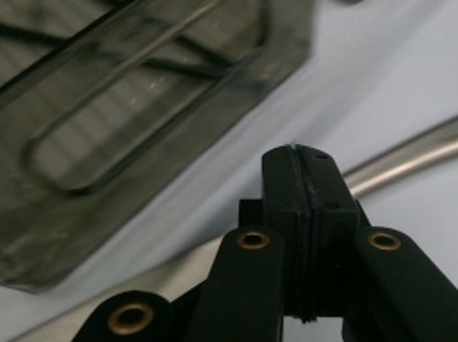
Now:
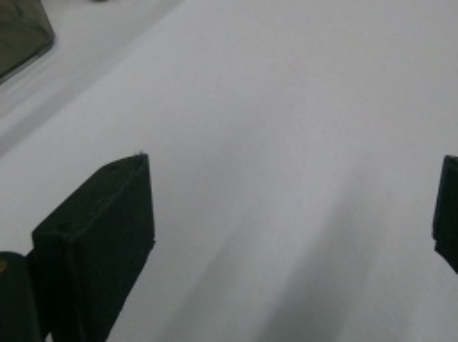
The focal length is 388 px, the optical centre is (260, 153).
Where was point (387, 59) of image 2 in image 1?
out of view
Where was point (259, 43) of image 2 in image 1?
out of view
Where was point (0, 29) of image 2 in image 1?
[286, 48]
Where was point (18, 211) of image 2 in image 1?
hidden
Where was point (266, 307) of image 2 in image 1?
out of view
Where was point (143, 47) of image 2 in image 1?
[404, 62]
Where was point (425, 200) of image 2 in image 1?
out of view
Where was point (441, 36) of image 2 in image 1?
out of view
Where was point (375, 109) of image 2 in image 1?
out of view
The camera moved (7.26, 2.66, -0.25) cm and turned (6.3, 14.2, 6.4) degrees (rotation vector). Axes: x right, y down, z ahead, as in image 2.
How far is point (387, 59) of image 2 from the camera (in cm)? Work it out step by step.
Match in image 1: out of view, so can't triangulate
Depth by eye: about 19.7 cm
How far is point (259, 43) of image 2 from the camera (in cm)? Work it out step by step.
Match in image 1: out of view, so can't triangulate
Depth by eye: about 19.5 cm
